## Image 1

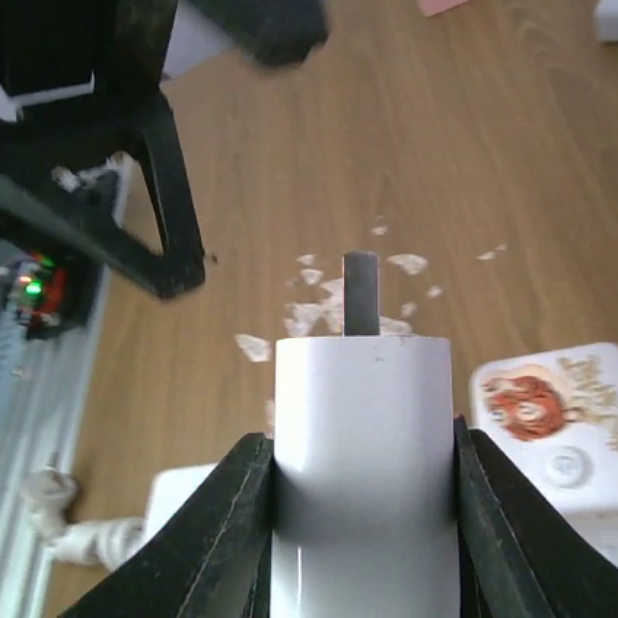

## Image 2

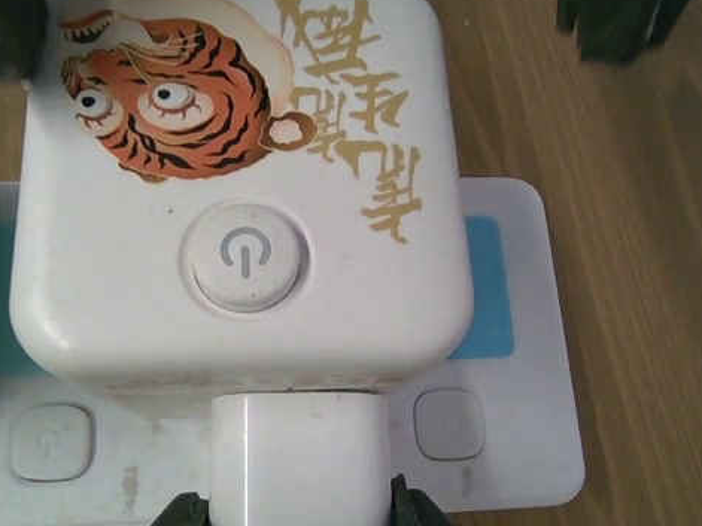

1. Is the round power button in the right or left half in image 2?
left
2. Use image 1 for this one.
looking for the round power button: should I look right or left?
right
